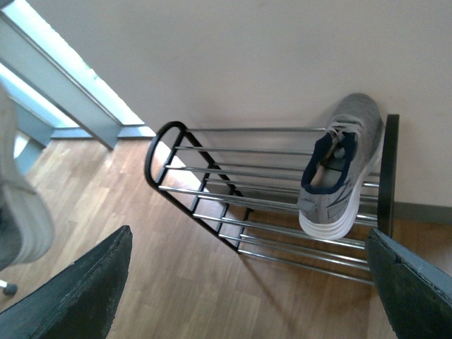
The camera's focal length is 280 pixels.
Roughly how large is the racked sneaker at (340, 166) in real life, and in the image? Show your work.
True size ≈ 25.0 cm
Edge pixels: (312, 236), (369, 97)
Size in pixels = sqrt((369 - 312)^2 + (236 - 97)^2) = 150 px
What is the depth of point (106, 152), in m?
1.732
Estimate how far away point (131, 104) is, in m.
0.754
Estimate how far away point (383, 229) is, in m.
0.416
